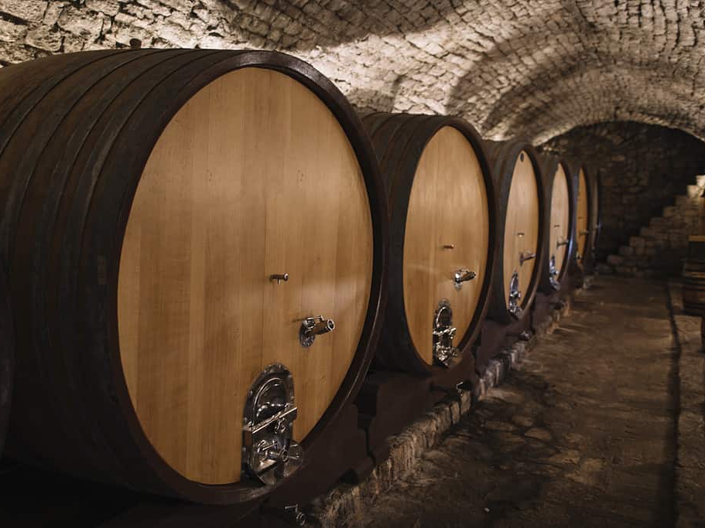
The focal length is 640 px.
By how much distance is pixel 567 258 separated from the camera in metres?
5.99

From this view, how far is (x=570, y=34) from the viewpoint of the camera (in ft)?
23.7

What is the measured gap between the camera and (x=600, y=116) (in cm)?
1278

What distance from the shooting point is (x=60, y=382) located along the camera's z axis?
47.1 inches

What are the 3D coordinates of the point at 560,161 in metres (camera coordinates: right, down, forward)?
(1.77, -0.87, 5.45)

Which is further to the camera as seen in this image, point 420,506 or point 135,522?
point 420,506

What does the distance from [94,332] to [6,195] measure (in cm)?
35

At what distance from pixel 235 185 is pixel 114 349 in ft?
1.69

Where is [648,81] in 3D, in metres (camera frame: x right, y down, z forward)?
(4.38, -2.71, 9.54)

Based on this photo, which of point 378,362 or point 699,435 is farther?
point 699,435

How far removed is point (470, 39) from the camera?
6.30 metres

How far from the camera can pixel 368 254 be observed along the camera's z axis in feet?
7.05

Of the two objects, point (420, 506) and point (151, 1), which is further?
point (151, 1)

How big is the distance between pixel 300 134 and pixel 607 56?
7.76 meters

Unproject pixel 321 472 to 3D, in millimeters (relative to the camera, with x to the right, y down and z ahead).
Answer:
(-108, 725, 2209)

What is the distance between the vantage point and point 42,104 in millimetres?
1353

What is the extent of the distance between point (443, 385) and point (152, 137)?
235 centimetres

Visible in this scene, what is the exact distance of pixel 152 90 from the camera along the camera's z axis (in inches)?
50.1

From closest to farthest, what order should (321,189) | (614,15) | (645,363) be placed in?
(321,189), (645,363), (614,15)

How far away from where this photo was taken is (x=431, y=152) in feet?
8.84

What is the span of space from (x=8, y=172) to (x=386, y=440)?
2004 millimetres

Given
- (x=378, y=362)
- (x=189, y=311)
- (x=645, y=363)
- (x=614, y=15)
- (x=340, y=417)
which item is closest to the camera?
(x=189, y=311)

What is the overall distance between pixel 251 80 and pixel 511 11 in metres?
5.06
